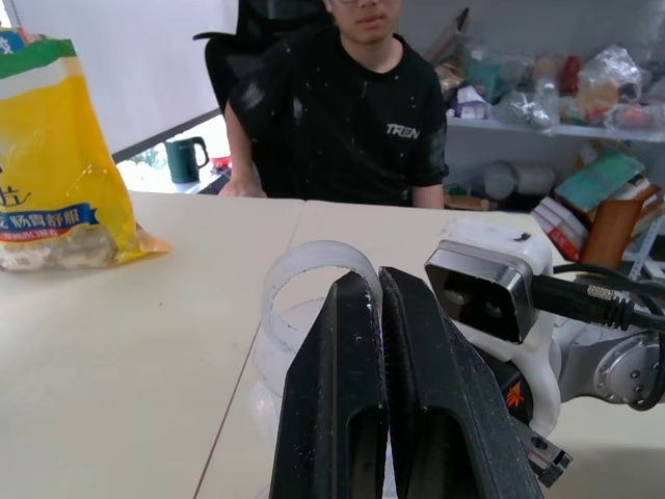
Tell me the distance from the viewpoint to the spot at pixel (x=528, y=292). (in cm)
15.6 cm
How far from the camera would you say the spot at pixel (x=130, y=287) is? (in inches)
18.6 in
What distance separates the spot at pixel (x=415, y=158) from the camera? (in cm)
100.9 cm
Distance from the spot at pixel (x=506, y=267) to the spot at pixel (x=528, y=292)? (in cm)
1.4 cm
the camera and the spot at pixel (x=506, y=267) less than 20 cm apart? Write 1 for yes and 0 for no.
1
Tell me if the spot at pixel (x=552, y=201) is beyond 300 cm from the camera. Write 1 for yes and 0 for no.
0
